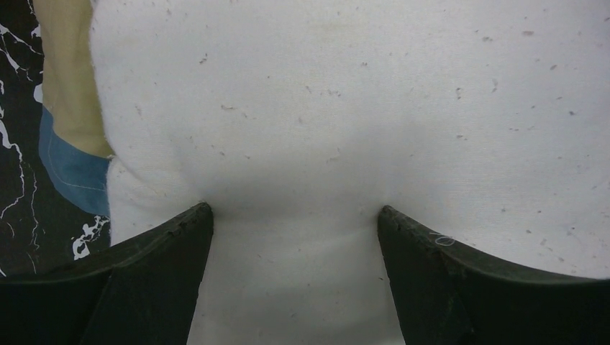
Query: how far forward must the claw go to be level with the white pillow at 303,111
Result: About 0.8in.
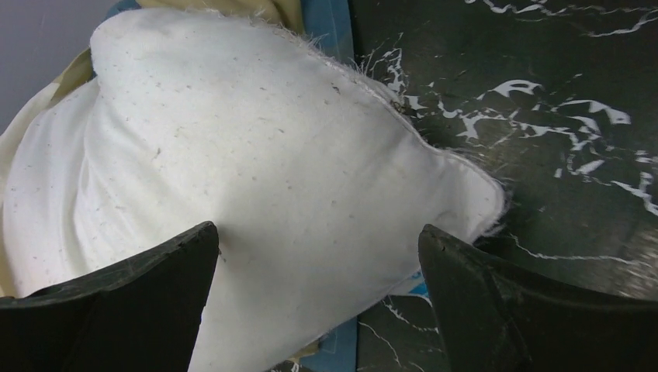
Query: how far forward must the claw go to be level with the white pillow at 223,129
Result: About 1.5in.
